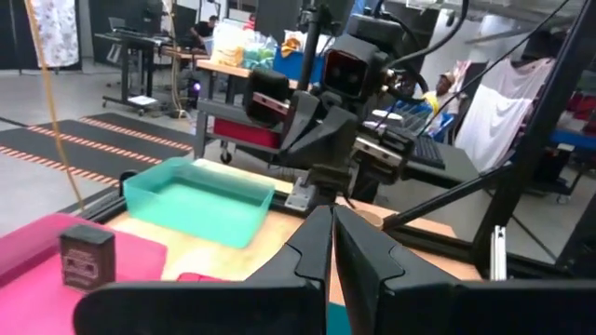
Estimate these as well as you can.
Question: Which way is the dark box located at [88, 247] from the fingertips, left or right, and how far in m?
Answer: The lateral shift required before the jaws line up with the dark box located at [88, 247] is 0.275 m left.

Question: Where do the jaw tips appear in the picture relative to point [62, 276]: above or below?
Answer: In the picture, the jaw tips are above point [62, 276].

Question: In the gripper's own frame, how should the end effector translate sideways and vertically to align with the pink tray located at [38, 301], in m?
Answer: To line the gripper up with the pink tray located at [38, 301] in its own frame, it should move 0.332 m left and 0.221 m down.

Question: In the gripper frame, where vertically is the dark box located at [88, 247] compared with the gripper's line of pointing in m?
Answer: In gripper coordinates, the vertical delta from the gripper's pointing axis to the dark box located at [88, 247] is 0.160 m down.

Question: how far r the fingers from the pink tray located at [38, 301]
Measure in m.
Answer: Measured from the fingertips, the pink tray located at [38, 301] is 0.443 m away.

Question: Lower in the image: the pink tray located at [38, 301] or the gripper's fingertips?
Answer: The pink tray located at [38, 301] is lower in the image.

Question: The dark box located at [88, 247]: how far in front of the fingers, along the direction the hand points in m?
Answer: Only counting the approach direction, the dark box located at [88, 247] is forward of the fingertip plane by 0.218 m.

